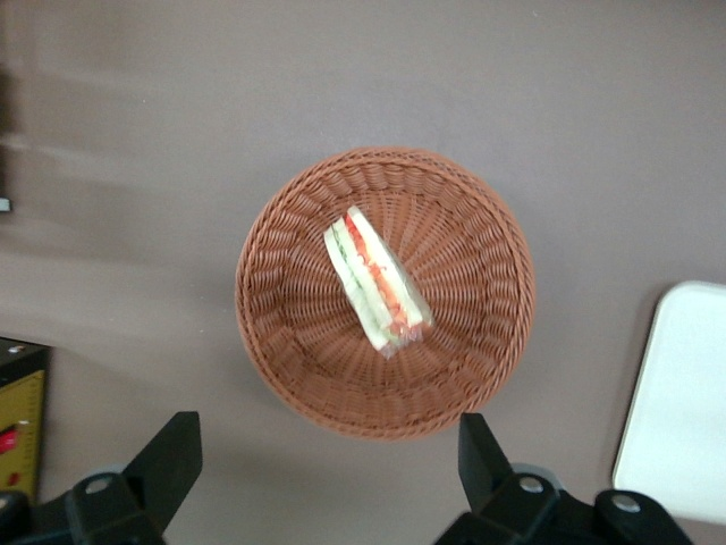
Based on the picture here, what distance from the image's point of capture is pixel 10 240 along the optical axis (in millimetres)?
487

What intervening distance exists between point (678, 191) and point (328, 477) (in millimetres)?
500

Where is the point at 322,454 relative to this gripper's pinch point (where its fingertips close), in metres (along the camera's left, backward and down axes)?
(0.039, -0.349, 0.153)

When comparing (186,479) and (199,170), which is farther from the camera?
(199,170)

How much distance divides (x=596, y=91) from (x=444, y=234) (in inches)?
8.41

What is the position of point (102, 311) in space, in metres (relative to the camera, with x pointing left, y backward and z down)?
(0.298, -0.495, 0.038)

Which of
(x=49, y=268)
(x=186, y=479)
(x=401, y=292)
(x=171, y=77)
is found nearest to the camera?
(x=186, y=479)

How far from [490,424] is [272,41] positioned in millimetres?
477

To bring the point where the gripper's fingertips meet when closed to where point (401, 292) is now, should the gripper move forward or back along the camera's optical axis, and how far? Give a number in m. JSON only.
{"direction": "forward", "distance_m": 0.205}

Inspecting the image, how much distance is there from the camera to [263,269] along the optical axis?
446 mm

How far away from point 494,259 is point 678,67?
0.885 feet

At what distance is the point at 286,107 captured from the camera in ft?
1.50

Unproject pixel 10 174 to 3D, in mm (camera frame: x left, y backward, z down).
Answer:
(387, -476, -113)

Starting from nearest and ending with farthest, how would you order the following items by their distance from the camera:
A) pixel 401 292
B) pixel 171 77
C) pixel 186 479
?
pixel 186 479 → pixel 401 292 → pixel 171 77

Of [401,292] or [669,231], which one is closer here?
[401,292]

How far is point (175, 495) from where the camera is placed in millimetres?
128

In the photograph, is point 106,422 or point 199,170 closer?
point 199,170

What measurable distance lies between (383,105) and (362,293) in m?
0.21

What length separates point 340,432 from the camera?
0.45 m

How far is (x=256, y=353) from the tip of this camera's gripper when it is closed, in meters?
0.30

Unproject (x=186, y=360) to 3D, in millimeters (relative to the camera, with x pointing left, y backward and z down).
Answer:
(205, -501, 94)

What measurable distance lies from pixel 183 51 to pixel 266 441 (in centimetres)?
43.5

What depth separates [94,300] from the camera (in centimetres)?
49.4

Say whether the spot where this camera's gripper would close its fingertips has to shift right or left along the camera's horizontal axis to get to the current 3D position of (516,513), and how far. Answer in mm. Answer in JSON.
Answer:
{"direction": "right", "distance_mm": 44}

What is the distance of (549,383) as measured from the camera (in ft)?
1.62

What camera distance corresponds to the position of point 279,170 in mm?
468

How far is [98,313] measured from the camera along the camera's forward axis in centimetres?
49.6
